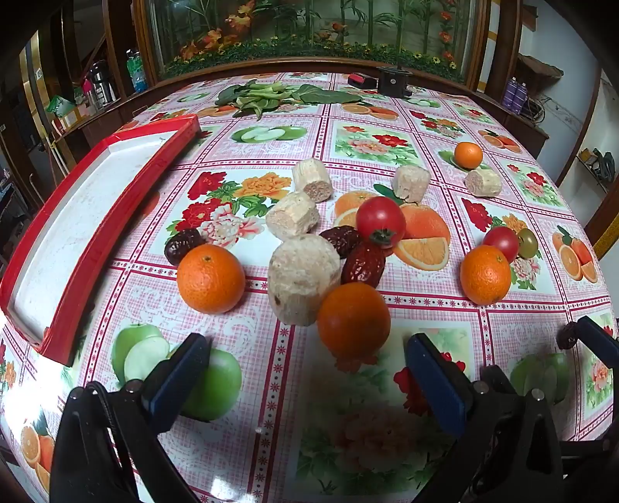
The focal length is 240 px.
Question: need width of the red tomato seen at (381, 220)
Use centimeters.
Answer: approximately 3 centimeters

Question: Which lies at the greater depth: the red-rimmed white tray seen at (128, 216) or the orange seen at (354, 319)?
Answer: the red-rimmed white tray

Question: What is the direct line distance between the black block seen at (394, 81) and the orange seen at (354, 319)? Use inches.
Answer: approximately 18 inches

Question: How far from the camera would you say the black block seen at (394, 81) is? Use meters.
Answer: approximately 0.33 meters

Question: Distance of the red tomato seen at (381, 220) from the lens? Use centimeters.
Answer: approximately 12 centimeters

